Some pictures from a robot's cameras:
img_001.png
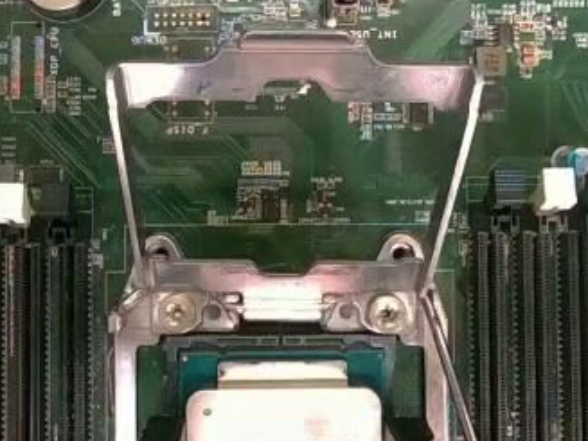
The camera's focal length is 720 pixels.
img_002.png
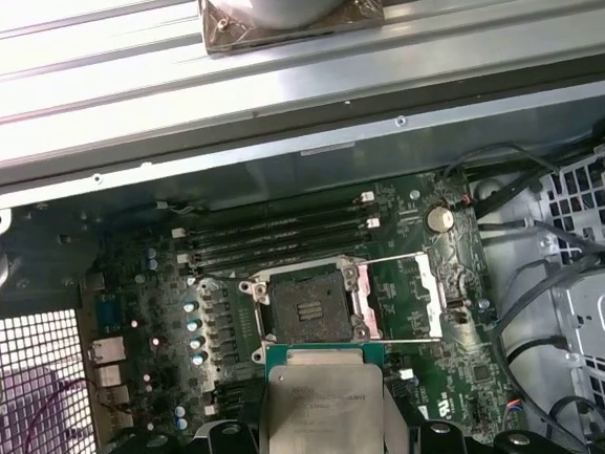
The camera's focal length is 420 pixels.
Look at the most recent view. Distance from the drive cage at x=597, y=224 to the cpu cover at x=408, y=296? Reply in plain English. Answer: Just about 13.8 centimetres.
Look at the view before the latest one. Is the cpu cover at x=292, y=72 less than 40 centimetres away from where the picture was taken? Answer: yes
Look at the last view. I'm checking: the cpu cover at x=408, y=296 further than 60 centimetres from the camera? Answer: no
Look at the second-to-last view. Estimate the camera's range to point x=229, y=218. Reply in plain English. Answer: Close to 16.5 centimetres.
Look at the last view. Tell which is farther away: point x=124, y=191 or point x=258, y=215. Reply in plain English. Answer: Probably point x=258, y=215.
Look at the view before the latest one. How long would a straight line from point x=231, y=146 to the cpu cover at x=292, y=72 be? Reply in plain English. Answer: About 2.2 centimetres.
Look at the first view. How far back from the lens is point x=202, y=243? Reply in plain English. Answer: I'd estimate 16.5 centimetres.
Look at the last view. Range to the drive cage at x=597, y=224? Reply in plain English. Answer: I'd estimate 28.5 centimetres.
